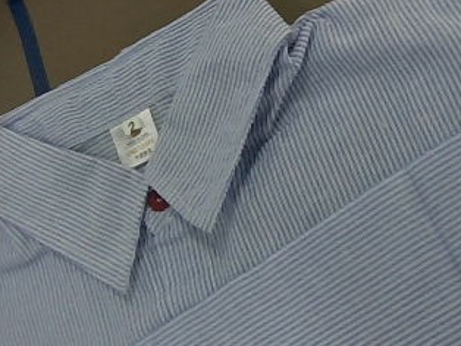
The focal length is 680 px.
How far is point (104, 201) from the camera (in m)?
0.337
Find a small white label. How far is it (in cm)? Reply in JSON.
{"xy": [134, 135], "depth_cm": 34.4}
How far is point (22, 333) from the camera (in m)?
0.341
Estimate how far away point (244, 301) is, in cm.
29.9
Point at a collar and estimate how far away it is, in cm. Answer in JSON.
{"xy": [78, 201], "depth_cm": 34.4}
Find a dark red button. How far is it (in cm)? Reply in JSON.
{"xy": [157, 204], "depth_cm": 32.6}
